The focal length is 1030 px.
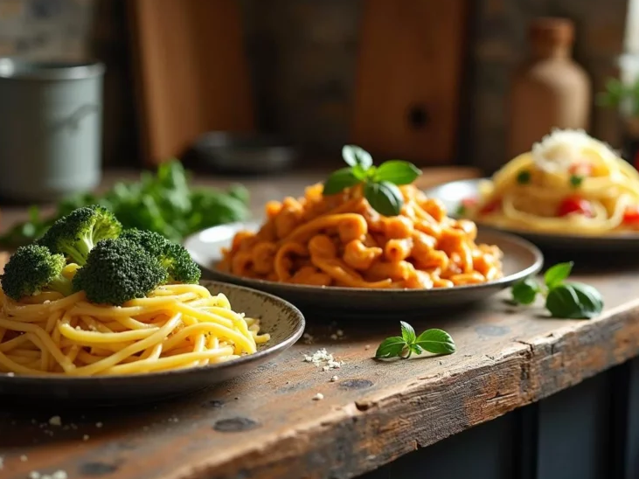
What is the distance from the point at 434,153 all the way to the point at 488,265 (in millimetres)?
1974

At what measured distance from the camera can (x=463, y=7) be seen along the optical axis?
139 inches

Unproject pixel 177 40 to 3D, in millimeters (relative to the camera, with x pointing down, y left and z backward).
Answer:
(-707, 507, -3667)

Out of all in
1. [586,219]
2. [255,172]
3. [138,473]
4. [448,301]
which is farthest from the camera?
[255,172]

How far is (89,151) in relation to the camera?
3.08m

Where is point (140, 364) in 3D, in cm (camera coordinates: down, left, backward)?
(15, 21, -121)

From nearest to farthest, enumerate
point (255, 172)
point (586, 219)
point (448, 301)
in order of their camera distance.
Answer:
point (448, 301)
point (586, 219)
point (255, 172)

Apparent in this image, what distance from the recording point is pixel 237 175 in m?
3.60

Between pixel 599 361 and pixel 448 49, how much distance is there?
2.01 metres

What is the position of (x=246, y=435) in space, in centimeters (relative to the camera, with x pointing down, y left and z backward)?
(23, 8, -119)

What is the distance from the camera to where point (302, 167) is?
3749mm

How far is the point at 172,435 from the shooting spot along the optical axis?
1184 mm

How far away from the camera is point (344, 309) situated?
1.63m

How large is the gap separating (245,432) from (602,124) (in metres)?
2.46

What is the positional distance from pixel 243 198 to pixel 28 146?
0.81 meters

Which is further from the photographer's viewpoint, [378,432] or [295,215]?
[295,215]

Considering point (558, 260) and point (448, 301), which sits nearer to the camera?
point (448, 301)

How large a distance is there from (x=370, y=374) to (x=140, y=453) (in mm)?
396

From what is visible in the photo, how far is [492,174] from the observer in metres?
3.51

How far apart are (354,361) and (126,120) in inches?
101

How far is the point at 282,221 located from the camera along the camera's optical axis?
69.1 inches

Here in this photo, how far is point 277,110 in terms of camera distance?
13.9 ft

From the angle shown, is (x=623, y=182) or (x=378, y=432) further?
(x=623, y=182)
